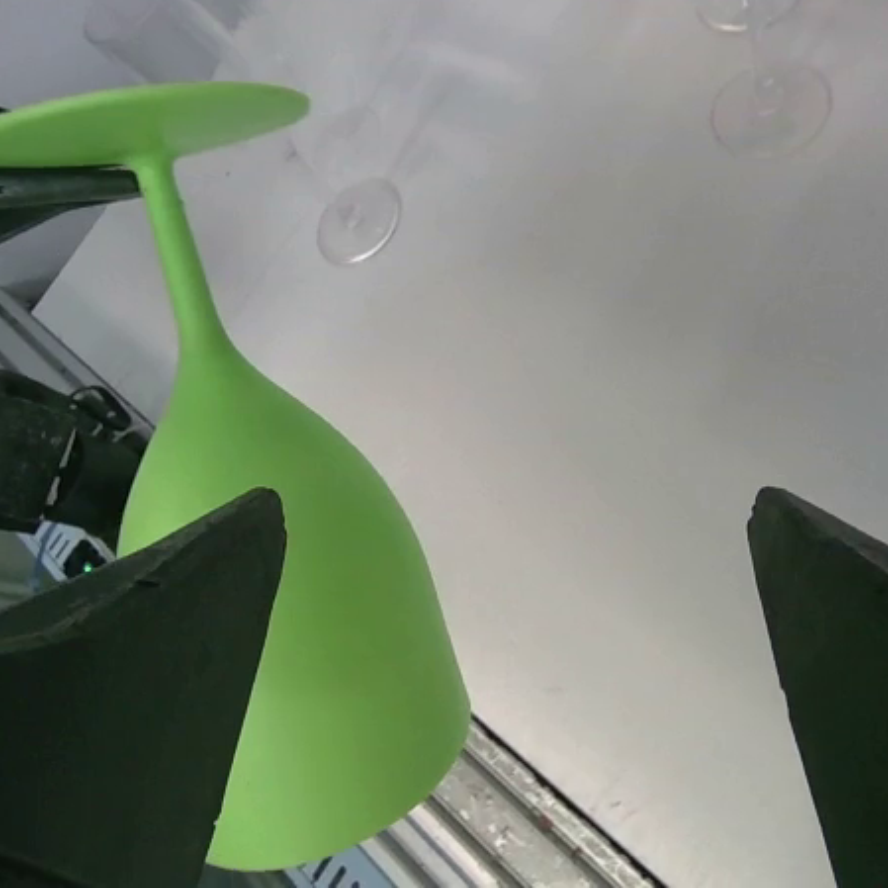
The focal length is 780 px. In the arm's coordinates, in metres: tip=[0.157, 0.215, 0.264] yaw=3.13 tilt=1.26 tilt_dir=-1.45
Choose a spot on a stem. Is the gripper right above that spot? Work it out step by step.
Stem: pixel (198, 325)
Where the gripper would land: (721, 610)
Error right in the image: about -0.074 m
Error up in the image: about 0.044 m
Image right, in the arm's axes = (cos(yaw), sin(yaw)) = (cos(3.13), sin(3.13)) = (-1.000, 0.012)
Image up, in the arm's axes = (-sin(yaw), cos(yaw)) = (-0.012, -1.000)
Move = error right * image right + error up * image up = -0.074 * (-1.000, 0.012) + 0.044 * (-0.012, -1.000) = (0.073, -0.045) m
Target = tip + move = (0.157, 0.215) + (0.073, -0.045) = (0.230, 0.170) m
Length of the move = sqrt(0.073^2 + (-0.045)^2) = 0.086 m
Lined up (within 0.02 m)? 0.086 >= 0.02, so no
